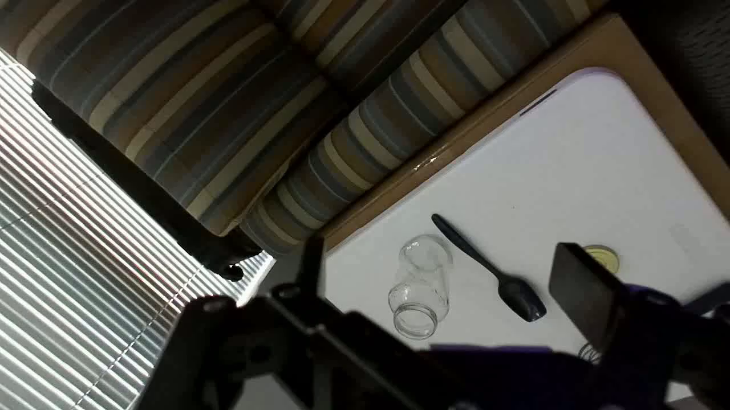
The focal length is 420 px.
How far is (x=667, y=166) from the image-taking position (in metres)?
0.57

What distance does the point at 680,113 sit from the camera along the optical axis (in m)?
0.56

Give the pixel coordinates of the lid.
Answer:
(607,259)

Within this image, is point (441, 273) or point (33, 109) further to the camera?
point (33, 109)

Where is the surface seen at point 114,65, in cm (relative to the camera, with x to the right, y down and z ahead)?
(-37.8, -21.3, 63.0)

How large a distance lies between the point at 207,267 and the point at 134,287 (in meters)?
0.22

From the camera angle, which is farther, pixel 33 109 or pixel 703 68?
pixel 33 109

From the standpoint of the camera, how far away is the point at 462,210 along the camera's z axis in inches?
26.57

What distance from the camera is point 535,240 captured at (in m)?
0.67

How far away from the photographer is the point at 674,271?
2.100ft

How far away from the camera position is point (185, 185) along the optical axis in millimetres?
673

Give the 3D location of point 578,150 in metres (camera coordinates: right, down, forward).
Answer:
(0.298, -0.079, 0.586)

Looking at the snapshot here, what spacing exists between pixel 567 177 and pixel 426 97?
9.35 inches

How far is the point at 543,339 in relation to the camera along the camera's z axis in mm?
767

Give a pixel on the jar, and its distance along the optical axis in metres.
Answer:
[420, 287], 0.590 metres

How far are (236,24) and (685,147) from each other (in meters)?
0.71

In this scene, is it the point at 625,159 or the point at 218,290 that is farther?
the point at 218,290

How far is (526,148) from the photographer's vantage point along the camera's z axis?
1.978 feet

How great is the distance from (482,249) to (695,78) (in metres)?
0.37
